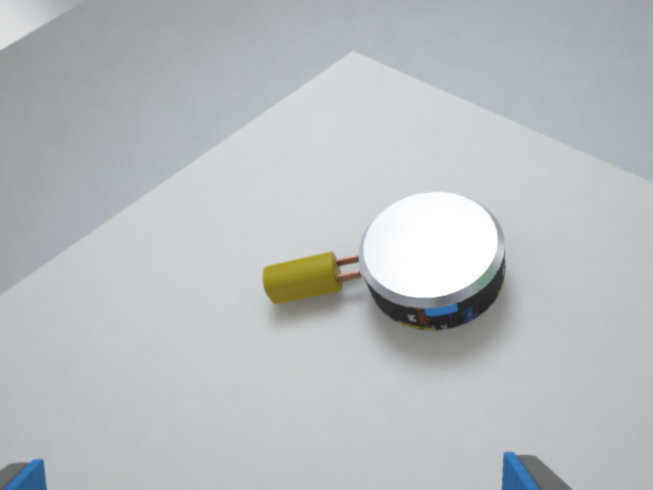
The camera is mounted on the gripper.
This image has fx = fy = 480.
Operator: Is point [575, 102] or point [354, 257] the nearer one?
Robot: Point [354, 257] is closer.
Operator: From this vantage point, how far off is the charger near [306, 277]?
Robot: Depth: 30.6 centimetres.
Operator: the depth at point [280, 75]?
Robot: 234.0 centimetres from the camera.
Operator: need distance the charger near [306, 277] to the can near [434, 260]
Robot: roughly 8.2 centimetres
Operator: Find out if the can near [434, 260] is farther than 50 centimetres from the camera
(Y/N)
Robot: N
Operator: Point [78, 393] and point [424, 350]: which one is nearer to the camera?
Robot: Point [424, 350] is nearer the lens.
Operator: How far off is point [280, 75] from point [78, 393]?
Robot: ~221.2 centimetres
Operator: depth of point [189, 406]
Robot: I'd say 30.1 centimetres.
